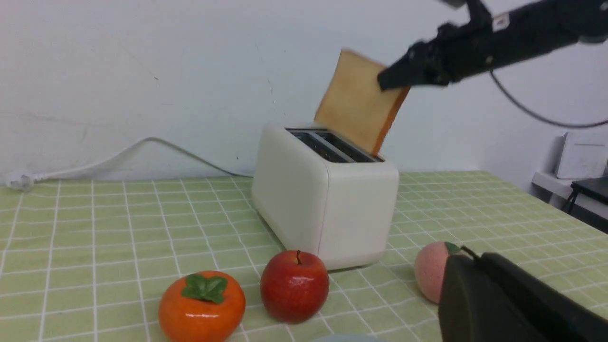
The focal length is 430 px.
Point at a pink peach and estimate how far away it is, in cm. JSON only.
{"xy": [431, 258], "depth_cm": 55.2}
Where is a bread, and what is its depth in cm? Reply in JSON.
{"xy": [357, 109], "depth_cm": 59.4}
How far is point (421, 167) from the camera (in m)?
1.088
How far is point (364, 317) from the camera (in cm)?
51.6
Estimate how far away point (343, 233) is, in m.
0.541
